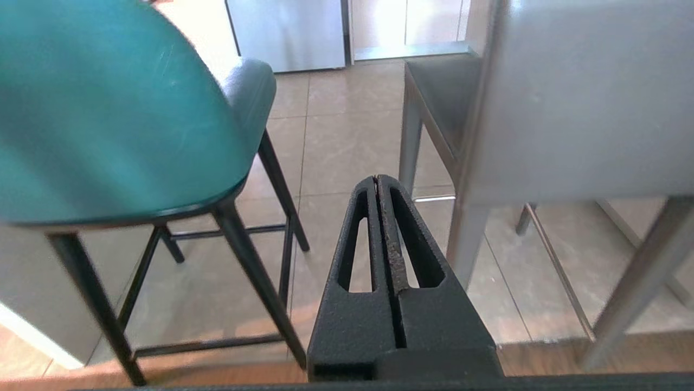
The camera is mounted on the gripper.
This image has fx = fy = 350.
Do you think the point at (245, 31) or the point at (531, 111) is closer to the camera?
point at (531, 111)
what depth is the grey stool seen at (585, 103) at
In mm, please. Digits only.
370
Camera distance of the point at (577, 364)? In mm, please. Digits only.
823
Okay, the point at (28, 275) versus the point at (308, 225): which one's closer to the camera?
point at (28, 275)
If I'm looking through this camera, how far away is the point at (182, 258)? In mm, please. Digits only.
1108
If I'm looking through this camera, how far away is the point at (339, 46)? In mm, please. Digits only.
2087
